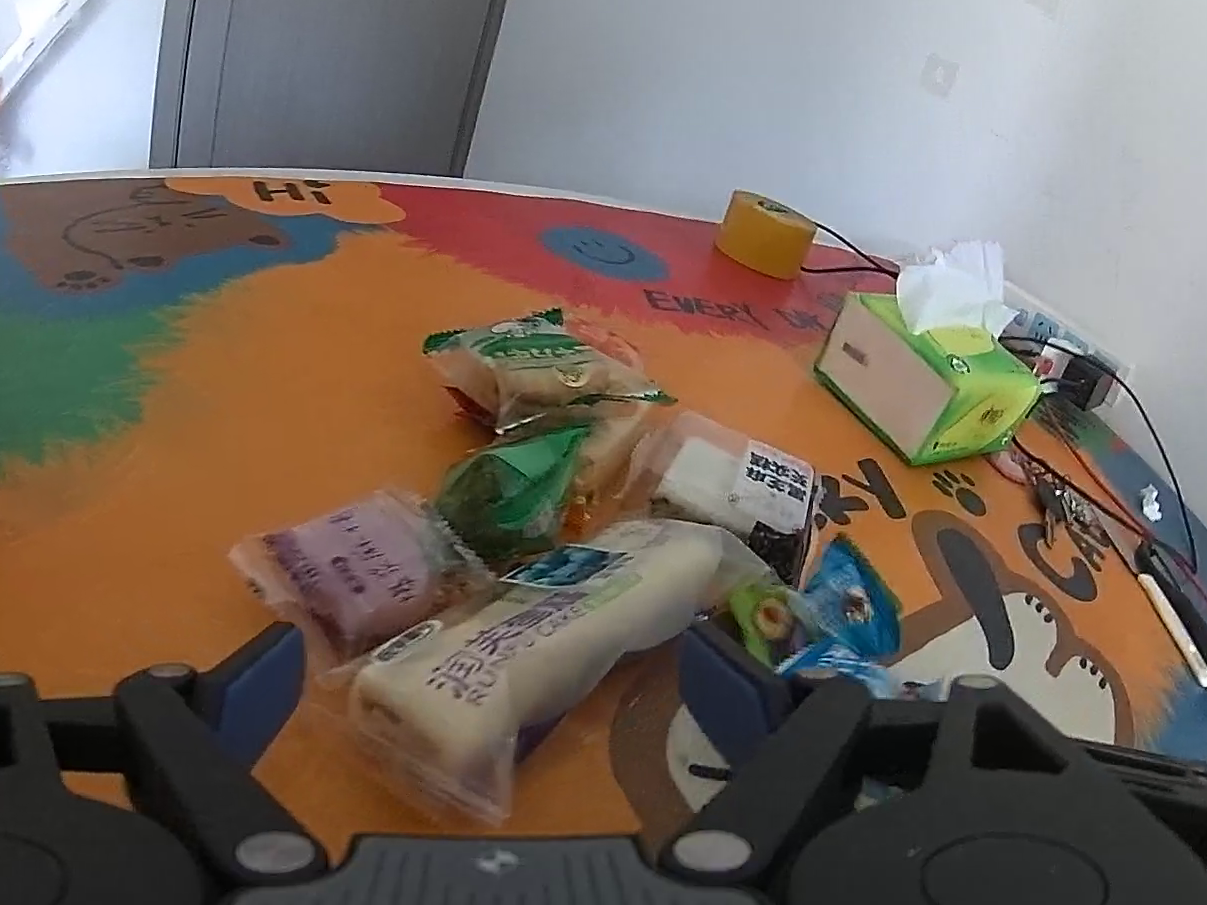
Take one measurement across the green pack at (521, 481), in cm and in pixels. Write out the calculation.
Physical size ~ 3.4 cm
Opposite edges: (501, 440), (554, 544)
Size in pixels = sqrt((554 - 501)**2 + (544 - 440)**2) = 117 px
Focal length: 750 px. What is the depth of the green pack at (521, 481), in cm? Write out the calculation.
Distance from the camera = focal length * physical size / size in pixels = 750 * 3.4 / 117 = 21.8 cm
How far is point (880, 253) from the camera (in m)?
0.873
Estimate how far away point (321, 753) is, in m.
0.170
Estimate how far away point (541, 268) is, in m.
0.451
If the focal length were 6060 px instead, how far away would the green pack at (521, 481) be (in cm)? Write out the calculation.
Distance from the camera = focal length * physical size / size in pixels = 6060 * 3.4 / 117 = 176.1 cm
